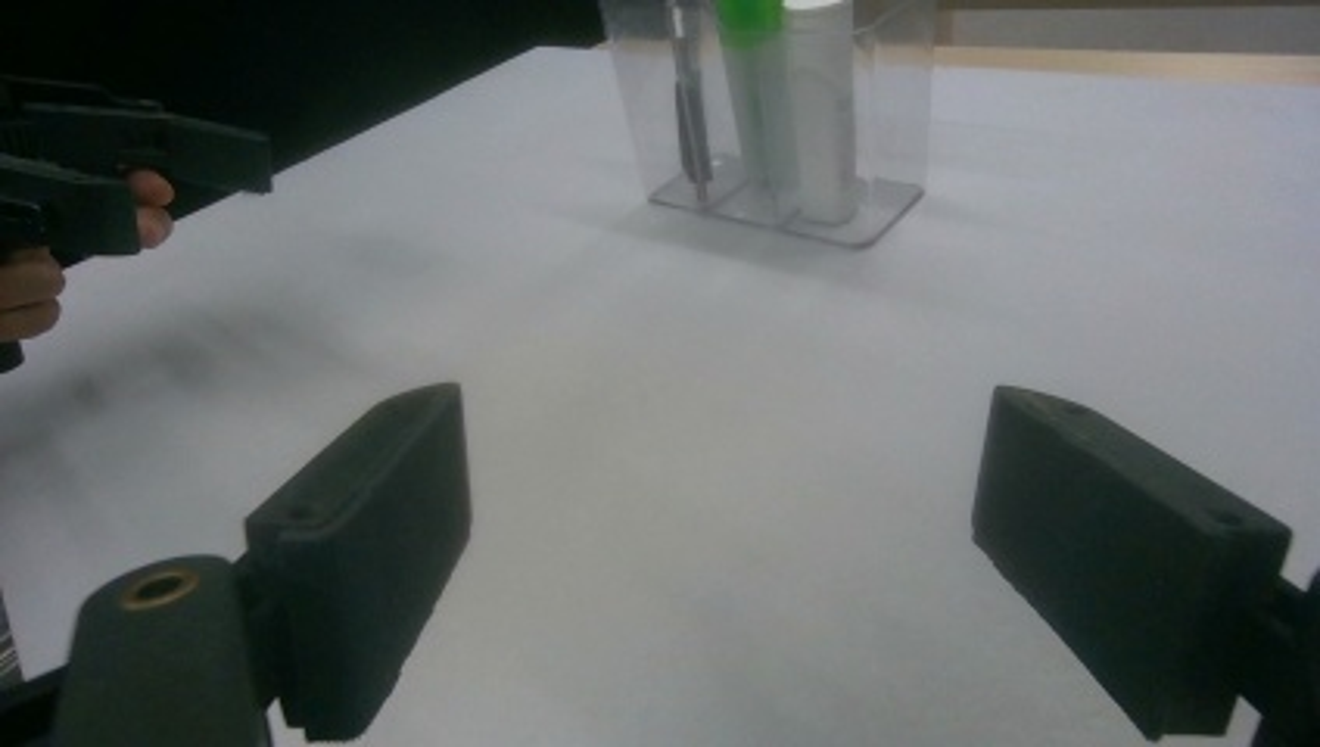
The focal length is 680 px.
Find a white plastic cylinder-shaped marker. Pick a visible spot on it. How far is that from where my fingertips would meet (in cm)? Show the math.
Where the fingertips would meet: at (712, 425), depth ≈ 11.2 cm
White plastic cylinder-shaped marker: at (823, 163), depth ≈ 26.4 cm
Forward = object depth - fingertip depth = 26.4 - 11.2 = 15.2 cm
Right of the fingertips ≈ 5.6 cm
Down from the fingertips ≈ -9.2 cm
Straight-line distance = √(forward² + right² + down²) = √(15.2² + 5.6² + (-9.2)²) = 18.6 cm
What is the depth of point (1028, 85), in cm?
36.9
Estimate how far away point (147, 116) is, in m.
0.278
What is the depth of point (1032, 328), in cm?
22.6
